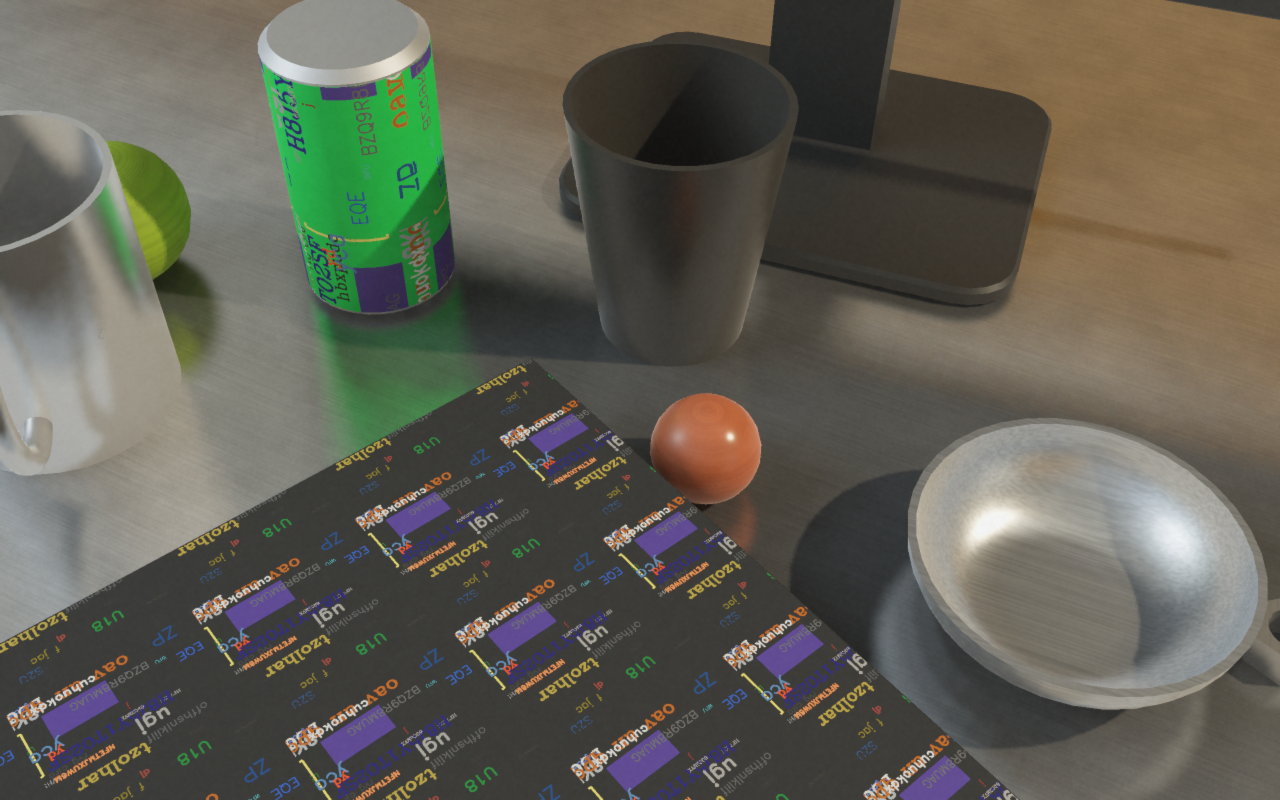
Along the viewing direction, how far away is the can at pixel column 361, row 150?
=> approximately 51.2 cm
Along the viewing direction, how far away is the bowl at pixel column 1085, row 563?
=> approximately 48.1 cm
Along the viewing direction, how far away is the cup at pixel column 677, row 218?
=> approximately 48.8 cm
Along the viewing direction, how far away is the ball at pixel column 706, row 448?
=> approximately 47.5 cm
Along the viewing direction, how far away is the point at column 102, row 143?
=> approximately 48.2 cm
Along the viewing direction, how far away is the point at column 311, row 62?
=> approximately 49.3 cm
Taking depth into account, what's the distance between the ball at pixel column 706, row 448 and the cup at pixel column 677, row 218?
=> approximately 8.6 cm
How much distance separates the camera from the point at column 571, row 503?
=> approximately 44.8 cm
